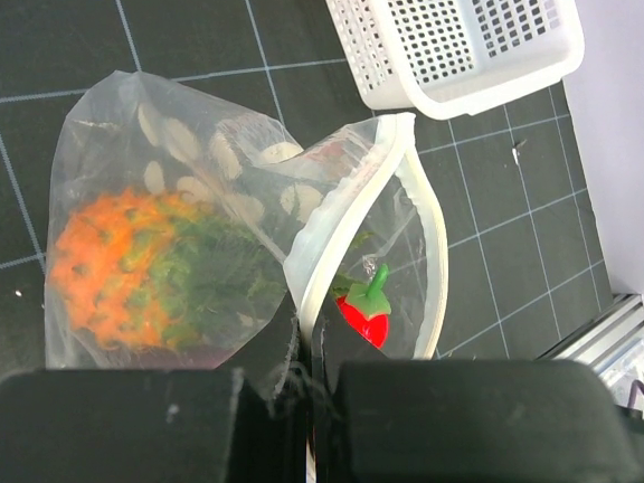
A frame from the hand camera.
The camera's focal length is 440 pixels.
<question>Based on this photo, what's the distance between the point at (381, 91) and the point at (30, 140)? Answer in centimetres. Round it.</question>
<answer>28 cm</answer>
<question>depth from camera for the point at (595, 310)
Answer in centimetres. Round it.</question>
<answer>62 cm</answer>
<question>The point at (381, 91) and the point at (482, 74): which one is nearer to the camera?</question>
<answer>the point at (381, 91)</answer>
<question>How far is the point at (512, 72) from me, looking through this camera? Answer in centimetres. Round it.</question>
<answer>44 cm</answer>
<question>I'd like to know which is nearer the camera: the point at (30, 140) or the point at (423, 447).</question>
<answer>the point at (423, 447)</answer>
